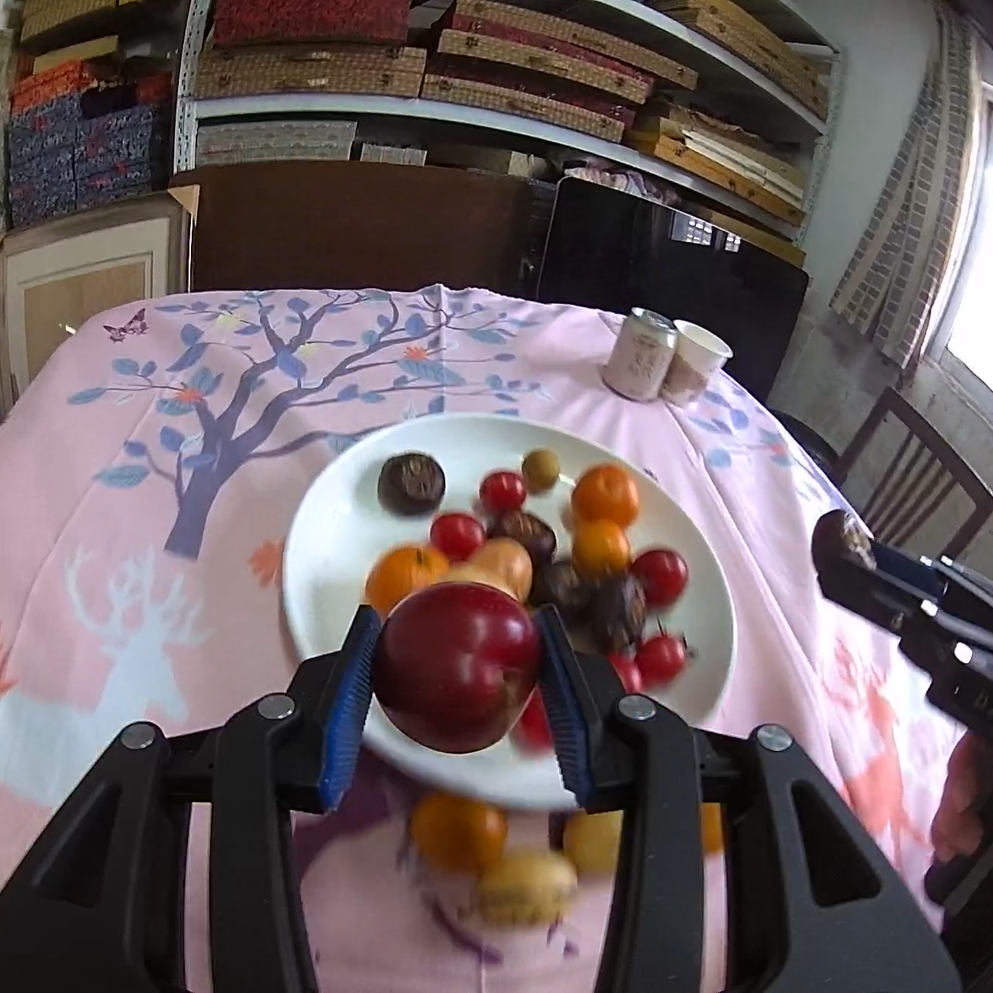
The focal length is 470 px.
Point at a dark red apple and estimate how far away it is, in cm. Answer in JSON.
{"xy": [457, 664], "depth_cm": 9.2}
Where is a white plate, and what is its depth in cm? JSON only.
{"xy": [339, 535], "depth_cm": 25.9}
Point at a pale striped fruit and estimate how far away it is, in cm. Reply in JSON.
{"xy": [527, 890], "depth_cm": 13.2}
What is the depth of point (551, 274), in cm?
105.8
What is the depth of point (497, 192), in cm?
97.3
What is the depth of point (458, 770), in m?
0.167
